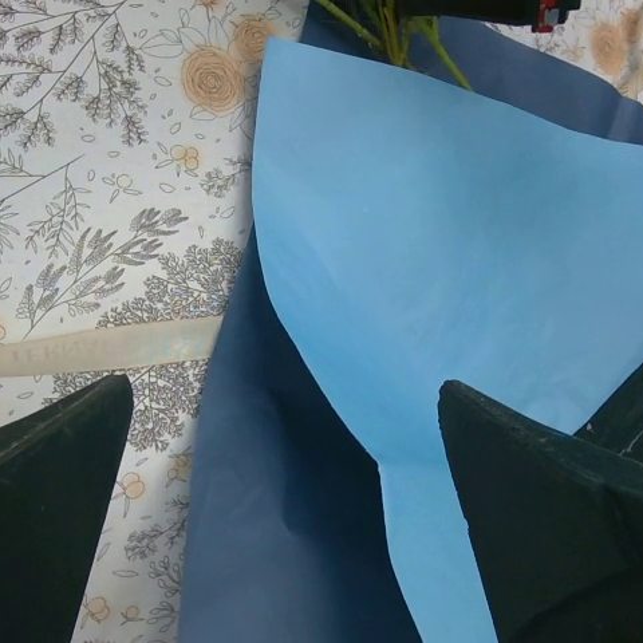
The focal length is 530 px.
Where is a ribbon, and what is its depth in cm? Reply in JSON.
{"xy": [184, 340], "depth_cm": 30.9}
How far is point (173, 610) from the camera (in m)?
0.306
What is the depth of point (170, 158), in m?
0.307
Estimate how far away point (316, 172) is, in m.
0.337
